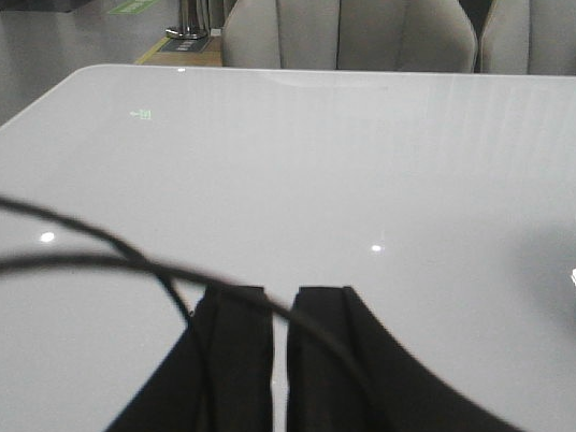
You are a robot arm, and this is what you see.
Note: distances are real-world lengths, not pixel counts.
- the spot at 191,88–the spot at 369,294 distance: 47.4 cm
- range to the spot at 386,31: 103.1 cm
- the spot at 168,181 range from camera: 52.7 cm
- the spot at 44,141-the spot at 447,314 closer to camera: the spot at 447,314
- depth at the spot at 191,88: 74.9 cm
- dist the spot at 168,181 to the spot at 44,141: 15.8 cm
